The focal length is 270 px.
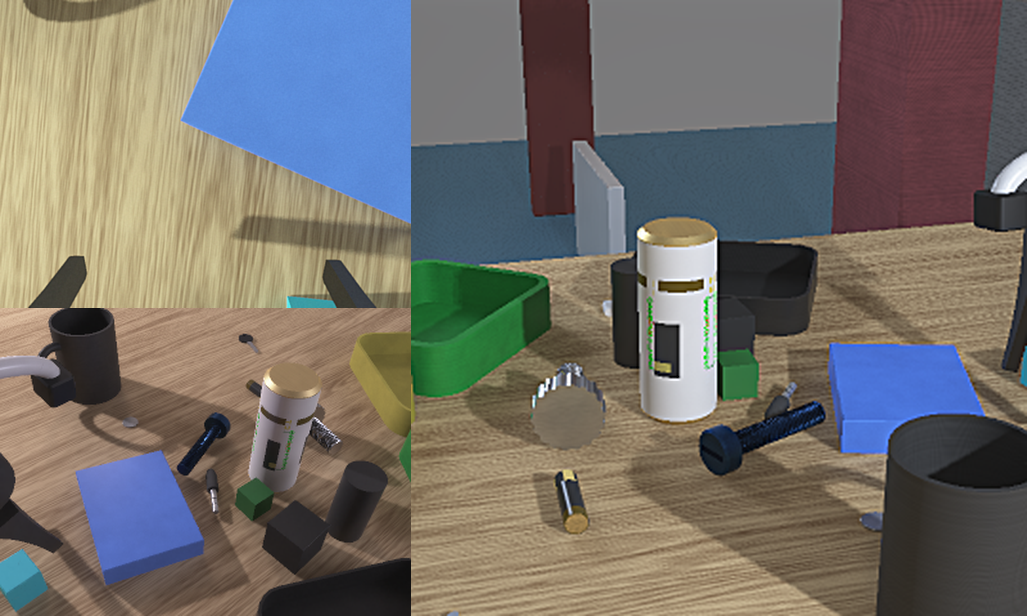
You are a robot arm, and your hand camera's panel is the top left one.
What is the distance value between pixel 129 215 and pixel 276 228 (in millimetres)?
80

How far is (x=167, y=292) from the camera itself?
146 millimetres

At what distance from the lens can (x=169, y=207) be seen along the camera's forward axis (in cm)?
14.6

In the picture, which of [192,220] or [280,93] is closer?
[280,93]

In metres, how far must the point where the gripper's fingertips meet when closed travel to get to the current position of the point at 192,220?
0.03

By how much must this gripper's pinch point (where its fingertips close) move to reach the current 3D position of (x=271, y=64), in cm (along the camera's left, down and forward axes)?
(-2.9, -8.7, 0.1)

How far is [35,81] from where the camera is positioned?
15.7cm

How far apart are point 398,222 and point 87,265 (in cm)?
16.7

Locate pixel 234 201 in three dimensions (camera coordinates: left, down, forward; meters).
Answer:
(-0.015, 0.025, 0.141)

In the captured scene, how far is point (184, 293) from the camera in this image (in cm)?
14.5

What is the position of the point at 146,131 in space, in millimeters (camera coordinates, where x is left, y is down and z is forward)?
(33, -12, 148)

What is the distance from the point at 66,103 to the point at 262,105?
0.11m

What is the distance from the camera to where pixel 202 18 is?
0.470ft

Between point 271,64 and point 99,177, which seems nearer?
point 271,64

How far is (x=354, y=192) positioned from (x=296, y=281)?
0.191 ft

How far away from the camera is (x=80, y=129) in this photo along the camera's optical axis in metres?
0.15

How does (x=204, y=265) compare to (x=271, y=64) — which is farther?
(x=204, y=265)

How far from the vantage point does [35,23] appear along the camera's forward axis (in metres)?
0.16

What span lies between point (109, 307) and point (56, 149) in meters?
0.10

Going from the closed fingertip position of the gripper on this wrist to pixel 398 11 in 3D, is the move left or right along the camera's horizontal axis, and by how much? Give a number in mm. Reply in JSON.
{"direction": "right", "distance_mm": 78}

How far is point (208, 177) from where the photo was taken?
14.3cm

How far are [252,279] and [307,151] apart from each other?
7.5 cm

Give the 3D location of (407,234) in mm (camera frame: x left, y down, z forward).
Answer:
(-98, 39, 130)

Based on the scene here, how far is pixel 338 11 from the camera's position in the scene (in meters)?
0.11
